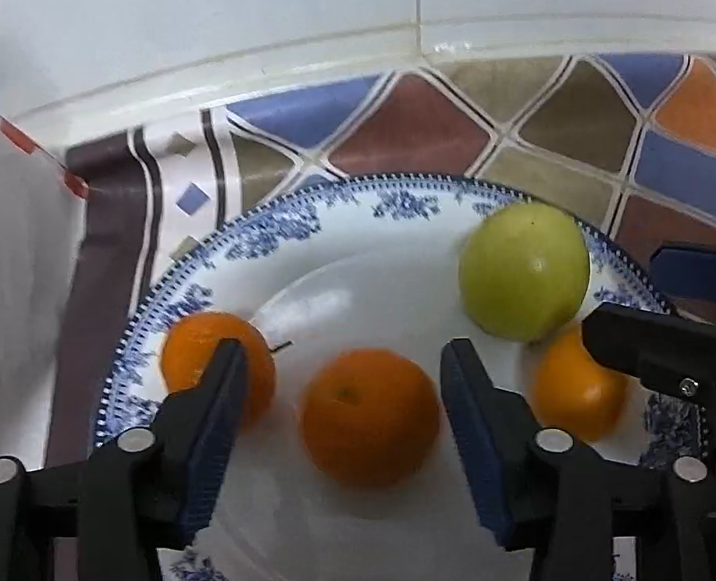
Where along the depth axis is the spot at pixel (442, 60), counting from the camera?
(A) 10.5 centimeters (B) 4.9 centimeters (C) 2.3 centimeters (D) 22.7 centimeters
(D)
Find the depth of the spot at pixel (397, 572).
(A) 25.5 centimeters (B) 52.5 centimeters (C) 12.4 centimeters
(C)
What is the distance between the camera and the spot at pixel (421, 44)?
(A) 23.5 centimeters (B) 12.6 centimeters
(A)
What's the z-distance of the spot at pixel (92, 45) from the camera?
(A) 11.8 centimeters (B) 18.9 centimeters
(B)
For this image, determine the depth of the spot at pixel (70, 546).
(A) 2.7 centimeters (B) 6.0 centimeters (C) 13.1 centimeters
(C)
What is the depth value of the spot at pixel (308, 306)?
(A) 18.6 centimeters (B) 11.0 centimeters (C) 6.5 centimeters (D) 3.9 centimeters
(A)
